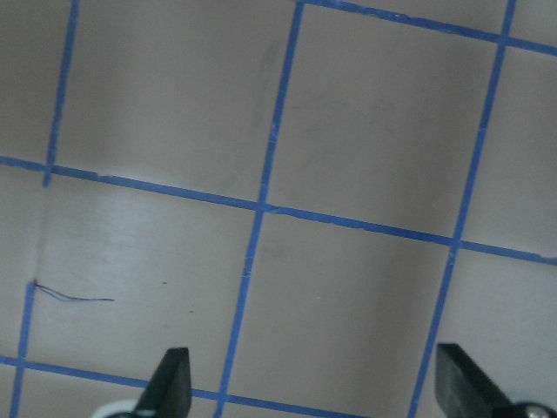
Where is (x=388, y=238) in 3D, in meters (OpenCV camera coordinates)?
(0.129, 0.035, 0.483)

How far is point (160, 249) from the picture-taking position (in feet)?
1.564

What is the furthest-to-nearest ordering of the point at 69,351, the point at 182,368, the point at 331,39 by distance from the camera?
the point at 69,351 > the point at 331,39 > the point at 182,368

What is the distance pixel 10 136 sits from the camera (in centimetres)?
45.8

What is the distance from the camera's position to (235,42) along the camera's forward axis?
0.454 m

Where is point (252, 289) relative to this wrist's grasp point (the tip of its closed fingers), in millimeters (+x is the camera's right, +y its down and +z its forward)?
(-45, 39, 325)

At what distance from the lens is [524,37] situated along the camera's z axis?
1.514 feet

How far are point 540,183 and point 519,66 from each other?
0.139 metres

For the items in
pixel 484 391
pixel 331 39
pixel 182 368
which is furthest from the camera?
pixel 331 39

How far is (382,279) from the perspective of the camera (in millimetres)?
488

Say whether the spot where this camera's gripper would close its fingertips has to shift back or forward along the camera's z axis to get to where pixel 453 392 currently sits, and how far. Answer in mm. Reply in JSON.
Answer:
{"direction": "back", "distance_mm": 31}

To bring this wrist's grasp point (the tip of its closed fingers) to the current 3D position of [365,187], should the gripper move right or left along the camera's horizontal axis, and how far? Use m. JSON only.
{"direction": "right", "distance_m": 0.089}

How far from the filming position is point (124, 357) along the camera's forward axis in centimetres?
49.0

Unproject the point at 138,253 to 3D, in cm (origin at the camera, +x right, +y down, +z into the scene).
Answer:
(-16.7, 5.3, 47.7)

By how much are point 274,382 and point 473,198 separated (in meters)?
0.327

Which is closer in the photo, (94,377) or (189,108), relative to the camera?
(189,108)

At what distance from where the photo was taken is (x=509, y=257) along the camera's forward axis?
0.489m

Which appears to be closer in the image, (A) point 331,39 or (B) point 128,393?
(A) point 331,39

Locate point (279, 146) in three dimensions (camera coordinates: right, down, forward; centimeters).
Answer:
(-0.1, -7.2, 46.7)

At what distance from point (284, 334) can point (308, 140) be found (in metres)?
0.235

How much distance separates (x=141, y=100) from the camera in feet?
1.502

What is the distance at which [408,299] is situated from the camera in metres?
0.491

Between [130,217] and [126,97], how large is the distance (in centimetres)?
13.6

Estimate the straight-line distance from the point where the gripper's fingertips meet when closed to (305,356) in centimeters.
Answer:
35.8

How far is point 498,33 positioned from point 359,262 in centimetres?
30.7

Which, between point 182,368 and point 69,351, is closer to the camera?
point 182,368

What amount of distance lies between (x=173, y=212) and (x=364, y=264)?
0.767 feet
